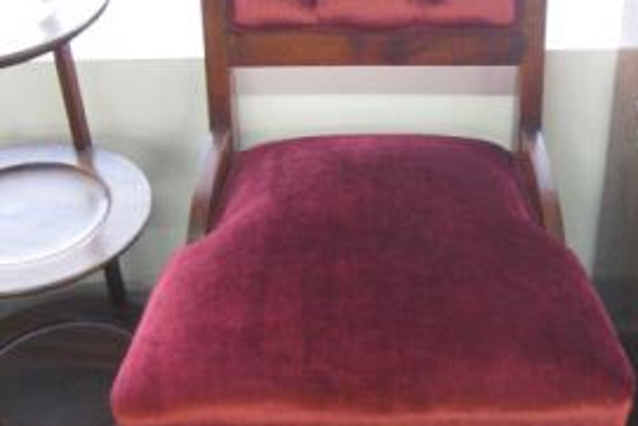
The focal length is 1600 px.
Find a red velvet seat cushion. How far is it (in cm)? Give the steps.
Pixel: (373, 307)
Opposite edges: (147, 311), (599, 307)
Span in pixels = √((599 - 147)² + (311 - 307)²) = 452 px
Actual span ≈ 44.4 cm
Depth = focal length × actual span / span in pixels = 1600 × 44.4 / 452 = 157.2 cm
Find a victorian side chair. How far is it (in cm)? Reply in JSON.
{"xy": [375, 227], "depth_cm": 167.2}
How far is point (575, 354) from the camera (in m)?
1.543
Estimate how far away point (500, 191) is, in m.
1.751
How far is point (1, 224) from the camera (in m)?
1.758
